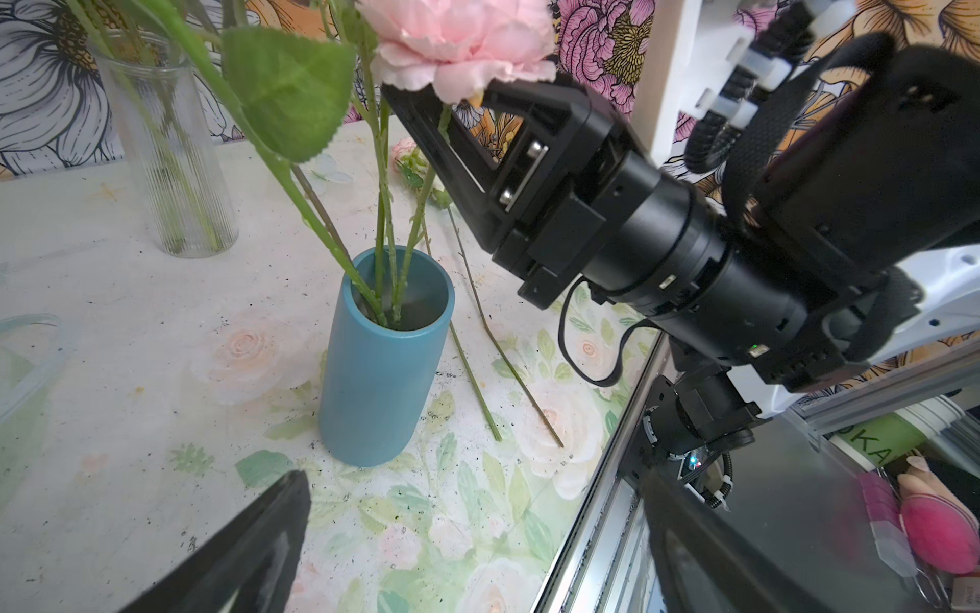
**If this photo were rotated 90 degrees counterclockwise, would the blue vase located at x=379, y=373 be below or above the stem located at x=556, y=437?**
below

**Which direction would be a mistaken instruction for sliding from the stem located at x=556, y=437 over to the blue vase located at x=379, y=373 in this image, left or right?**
right

